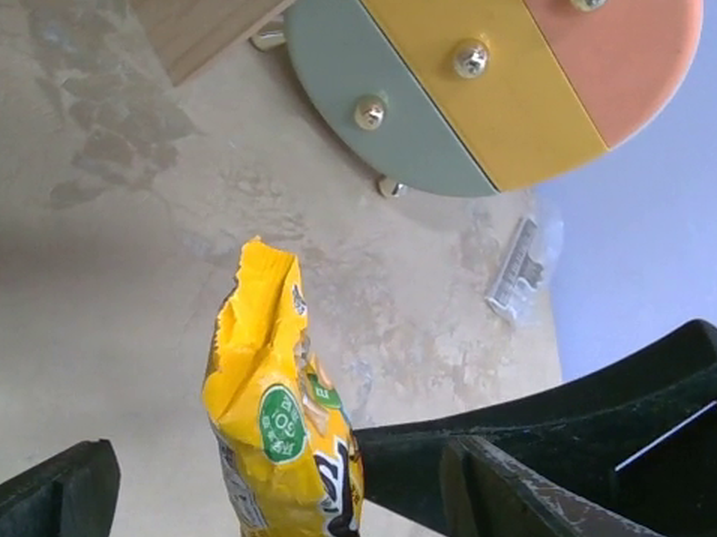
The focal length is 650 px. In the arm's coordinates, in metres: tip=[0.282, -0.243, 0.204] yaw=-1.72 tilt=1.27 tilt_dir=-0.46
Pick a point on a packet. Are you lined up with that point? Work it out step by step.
Packet: pixel (270, 399)
Where the gripper would land if lowered straight down: (280, 453)
Offset right in the picture ≈ -0.015 m
Offset up in the picture ≈ 0.009 m
Picture right, in the arm's axes = (cos(yaw), sin(yaw)) = (cos(-1.72), sin(-1.72)) = (-0.149, -0.989)
Picture up, in the arm's axes = (-sin(yaw), cos(yaw)) = (0.989, -0.149)
Move = offset right · picture right + offset up · picture up = -0.015 · (-0.149, -0.989) + 0.009 · (0.989, -0.149) = (0.011, 0.013) m
Goal = tip + move = (0.282, -0.243) + (0.011, 0.013) = (0.293, -0.230) m
Length of the move = √(0.011² + 0.013²) = 0.017 m
Lined up (within 0.02 m)? 0.017 < 0.02, so yes
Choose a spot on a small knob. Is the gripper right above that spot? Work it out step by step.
Small knob: pixel (368, 113)
Where the gripper would land if lowered straight down: (280, 453)
Offset right in the picture ≈ 0.183 m
Offset up in the picture ≈ 0.258 m
Picture right, in the arm's axes = (cos(yaw), sin(yaw)) = (cos(-1.72), sin(-1.72)) = (-0.149, -0.989)
Picture up, in the arm's axes = (-sin(yaw), cos(yaw)) = (0.989, -0.149)
Move = offset right · picture right + offset up · picture up = 0.183 · (-0.149, -0.989) + 0.258 · (0.989, -0.149) = (0.228, -0.219) m
Goal = tip + move = (0.282, -0.243) + (0.228, -0.219) = (0.510, -0.462) m
Length of the move = √(0.228² + (-0.219)²) = 0.316 m
Lined up (within 0.02 m)? 0.316 ≥ 0.02, so no
